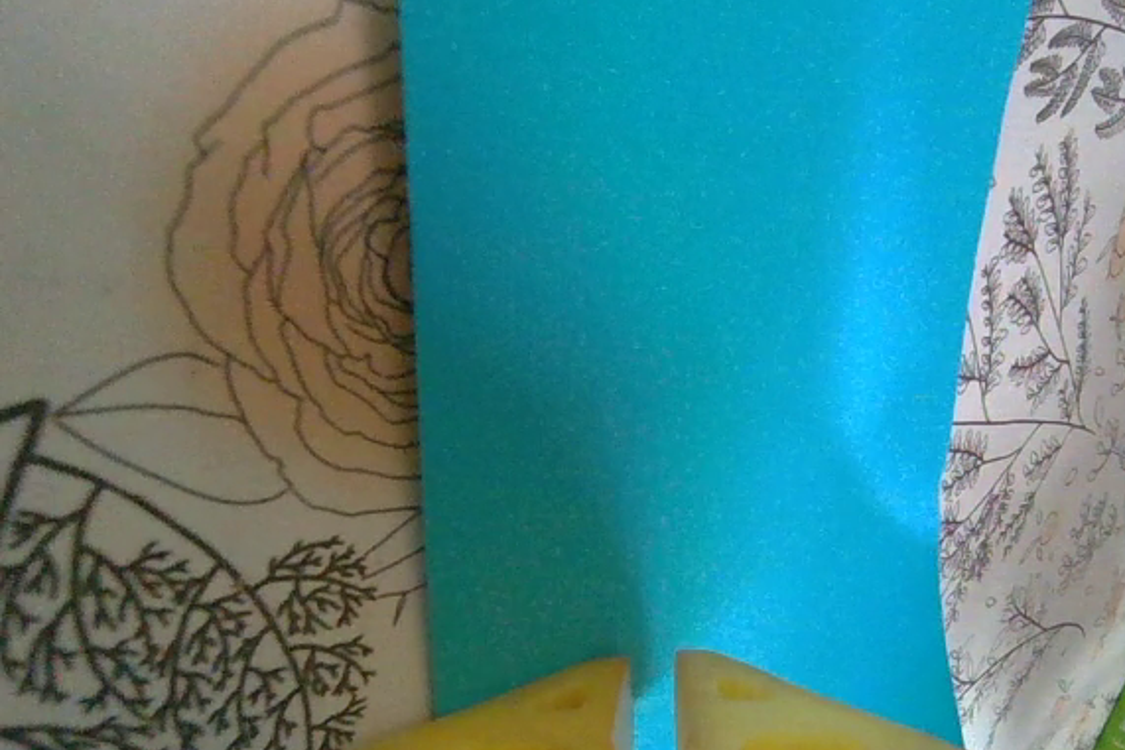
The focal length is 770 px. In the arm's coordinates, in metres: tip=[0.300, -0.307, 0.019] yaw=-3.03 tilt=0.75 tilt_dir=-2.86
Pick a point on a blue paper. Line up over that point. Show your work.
Blue paper: pixel (702, 154)
Where the gripper would land: (637, 680)
Offset right in the image ≈ 0.009 m
Offset up in the image ≈ 0.061 m
Image right, in the arm's axes = (cos(yaw), sin(yaw)) = (cos(-3.03), sin(-3.03)) = (-0.994, -0.111)
Image up, in the arm's axes = (-sin(yaw), cos(yaw)) = (0.111, -0.994)
Move = offset right × image right + offset up × image up = 0.009 × (-0.994, -0.111) + 0.061 × (0.111, -0.994) = (-0.002, -0.062) m
New position = tip + move = (0.300, -0.307) + (-0.002, -0.062) = (0.298, -0.369) m
Length of the move = √((-0.002)² + (-0.062)²) = 0.062 m
Lined up to begin with (within 0.02 m)? 0.062 ≥ 0.02, so no
